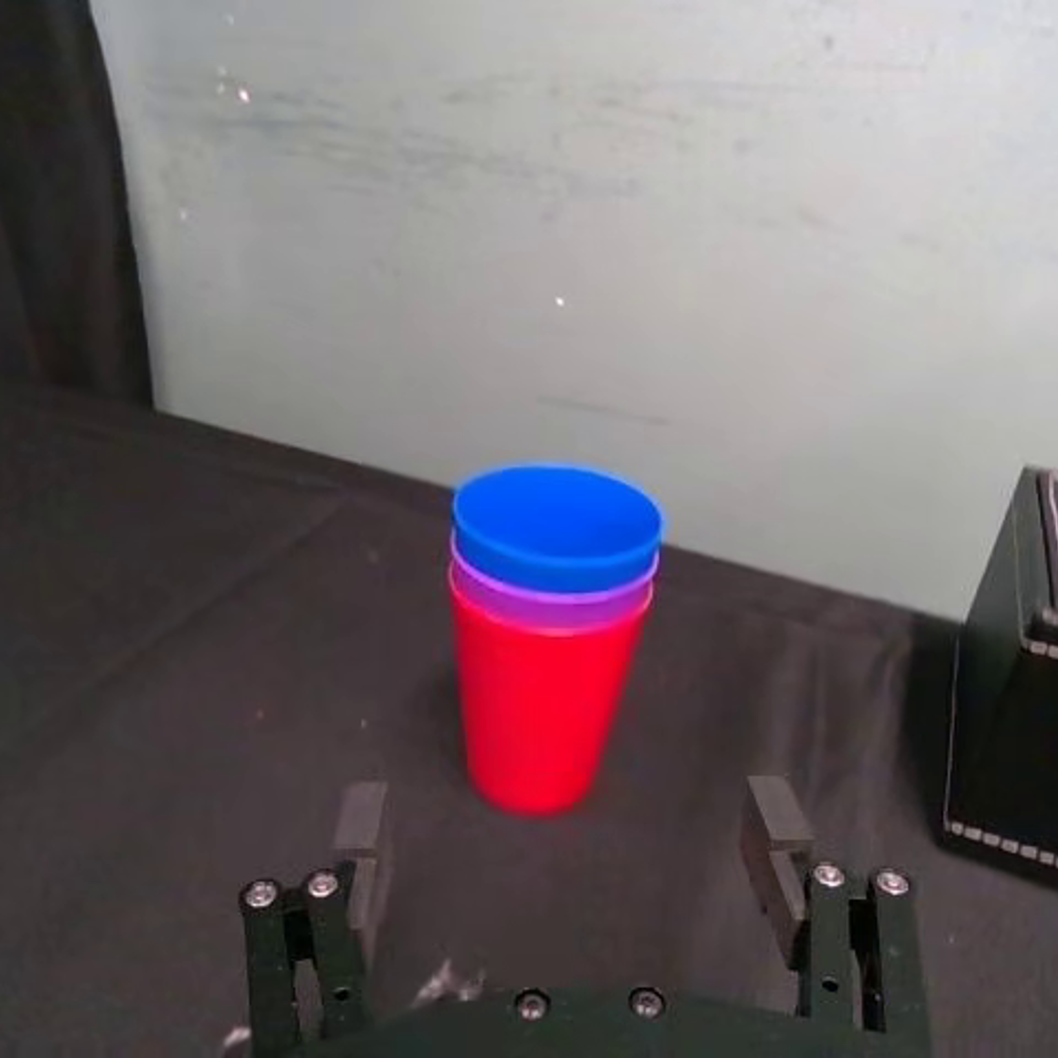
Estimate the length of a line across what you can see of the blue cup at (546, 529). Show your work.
Actual span ≈ 6.1 cm
Edges: (455, 529), (660, 529)
Span in pixels = 660 - 455 = 205 px
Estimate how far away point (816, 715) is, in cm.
34.8
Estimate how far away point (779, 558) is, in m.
0.754
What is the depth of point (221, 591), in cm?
40.0
